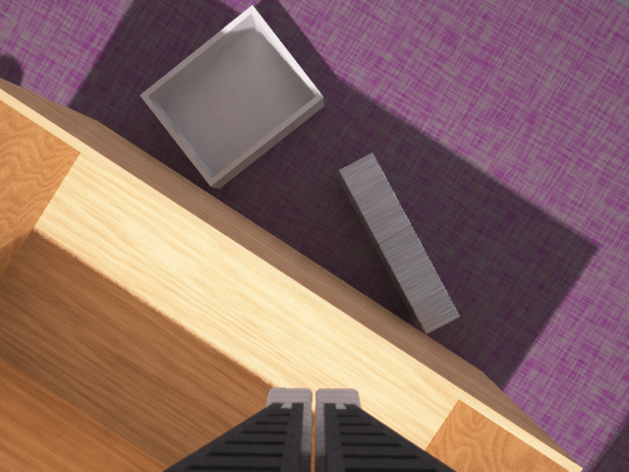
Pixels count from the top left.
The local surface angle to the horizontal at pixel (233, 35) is 89°.
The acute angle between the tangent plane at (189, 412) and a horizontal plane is 0°.
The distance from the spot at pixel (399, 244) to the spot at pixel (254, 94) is 18.4 centimetres.
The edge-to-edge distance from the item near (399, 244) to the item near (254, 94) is 5.6 centimetres.
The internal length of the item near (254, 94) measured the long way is 10.9 centimetres.
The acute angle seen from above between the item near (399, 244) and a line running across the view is 62°.
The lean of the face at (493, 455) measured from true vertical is 0°.
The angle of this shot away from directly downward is 2°.
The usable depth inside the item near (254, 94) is 2.8 centimetres.
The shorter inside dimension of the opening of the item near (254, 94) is 8.6 centimetres.
